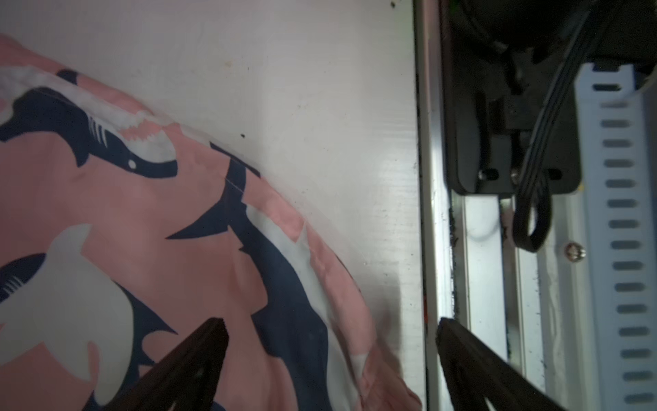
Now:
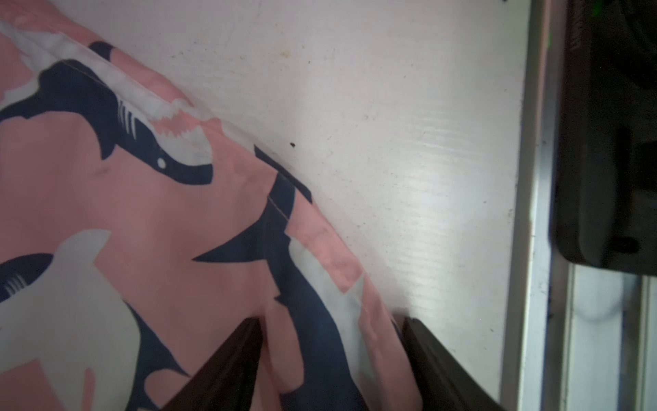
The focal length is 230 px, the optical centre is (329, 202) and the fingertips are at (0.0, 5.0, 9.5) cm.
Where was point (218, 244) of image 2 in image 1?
[188, 223]
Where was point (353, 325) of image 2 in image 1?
[306, 265]
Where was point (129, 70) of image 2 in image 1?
[95, 91]
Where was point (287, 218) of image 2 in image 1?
[242, 191]
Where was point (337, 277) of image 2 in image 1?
[287, 230]
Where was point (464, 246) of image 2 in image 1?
[384, 195]
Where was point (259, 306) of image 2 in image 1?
[230, 265]
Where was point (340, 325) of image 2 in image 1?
[296, 265]
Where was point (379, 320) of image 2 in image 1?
[323, 254]
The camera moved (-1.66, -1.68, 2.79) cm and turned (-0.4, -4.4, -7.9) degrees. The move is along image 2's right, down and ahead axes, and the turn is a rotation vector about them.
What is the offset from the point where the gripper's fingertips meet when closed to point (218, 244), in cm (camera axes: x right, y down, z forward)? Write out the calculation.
Same point in image 1: (188, 223)
Lens distortion: small
Corrected for the turn = (188, 223) rotated by (0.4, 4.4, 7.9) degrees = (210, 203)
Parallax in y = 203 − 244 = -41 px
Pixels from centre = 203 − 202 = 1 px
Depth = (focal length × move down − pixels from centre × move ahead) ÷ parallax = (230 × (-1.68) − 1 × 2.79) ÷ (-41) = (-386.4 − 2.79) ÷ (-41) = -389.19 ÷ (-41) = 9.5 cm
Right of the camera = (x − centre x) × depth ÷ focal length = (218 − 329) × 9.5 ÷ 230 = -4.6 cm
Down from the camera = (y − centre y) × depth ÷ focal length = (244 − 202) × 9.5 ÷ 230 = 1.7 cm
From the fingertips = (right, down, depth) − fingertips = (-4.6, 1.7, 9.5) − (0.0, 5.0, 9.5) = (-4.6, -3.3, 0.0) cm
Between the fingers? no
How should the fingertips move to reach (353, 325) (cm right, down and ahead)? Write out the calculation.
Same point in image 1: (306, 265)
Lens distortion: small
Corrected for the turn = (306, 265) rotated by (0.4, 4.4, 7.9) degrees = (315, 260)
Parallax in y = 260 − 325 = -65 px
Pixels from centre = 260 − 202 = 58 px
Depth = (focal length × move down − pixels from centre × move ahead) ÷ parallax = (230 × (-1.68) − 58 × 2.79) ÷ (-65) = (-386.4 − 161.82) ÷ (-65) = -548.22 ÷ (-65) = 8.4 cm
Right of the camera ≈ 0.9 cm
Down from the camera ≈ 4.3 cm
From the fingertips = (right, down, depth) − fingertips = (0.9, 4.3, 8.4) − (0.0, 5.0, 9.5) = (0.9, -0.7, -1.1) cm
Between the fingers? maybe
